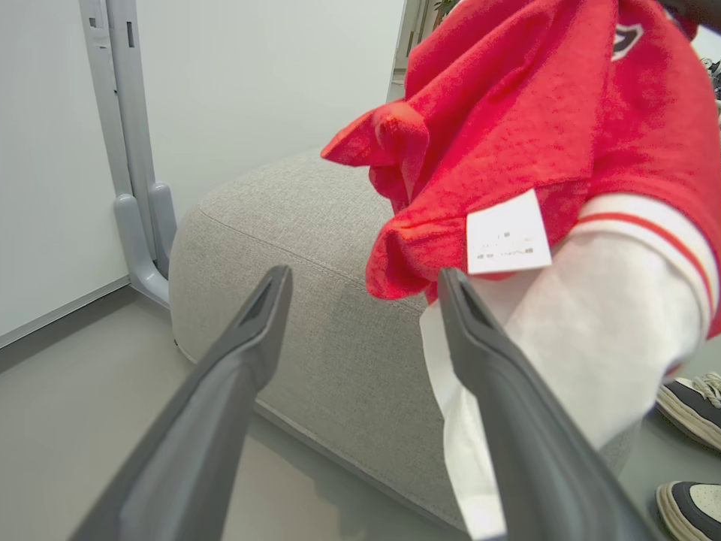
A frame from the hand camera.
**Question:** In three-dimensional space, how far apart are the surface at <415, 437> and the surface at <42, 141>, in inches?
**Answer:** About 23.7 in.

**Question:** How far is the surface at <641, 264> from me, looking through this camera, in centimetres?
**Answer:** About 12.2 cm.

